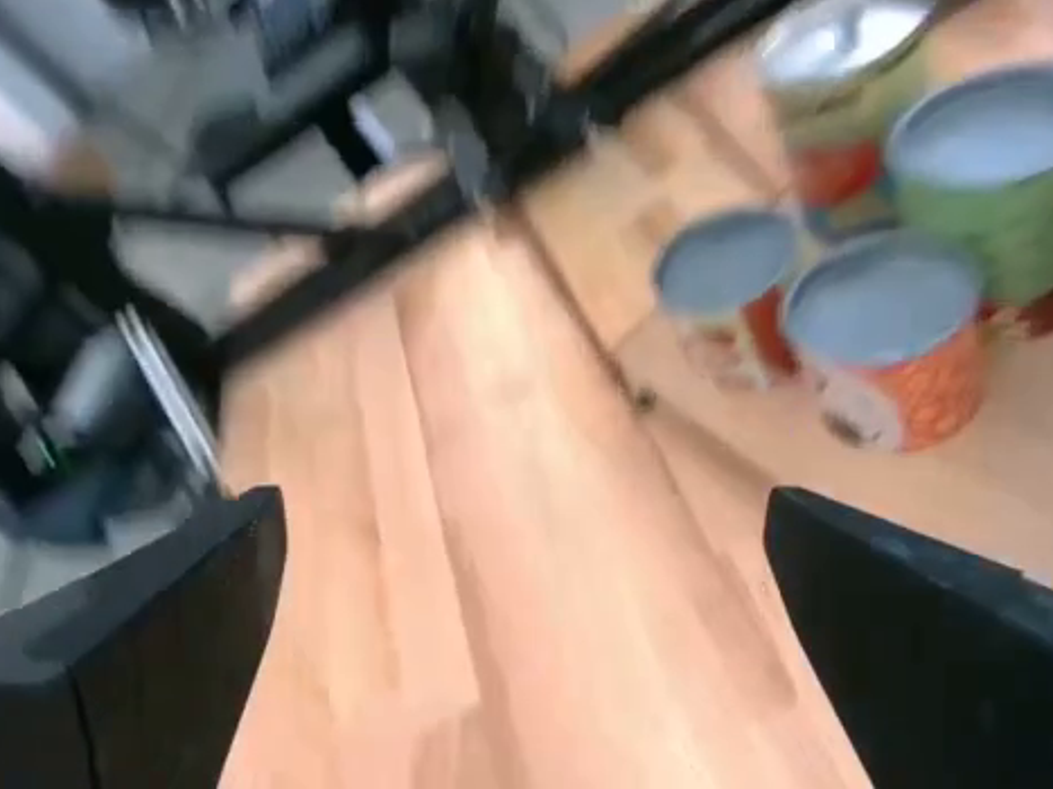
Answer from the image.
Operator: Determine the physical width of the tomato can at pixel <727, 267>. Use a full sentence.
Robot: For the tomato can at pixel <727, 267>, the width is 52 millimetres.
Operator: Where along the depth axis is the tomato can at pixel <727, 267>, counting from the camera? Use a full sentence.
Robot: The photo places the tomato can at pixel <727, 267> at a depth of 329 millimetres.
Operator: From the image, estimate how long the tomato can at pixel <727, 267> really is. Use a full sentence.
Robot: Based on the photo, the length of the tomato can at pixel <727, 267> is estimated at 83 millimetres.
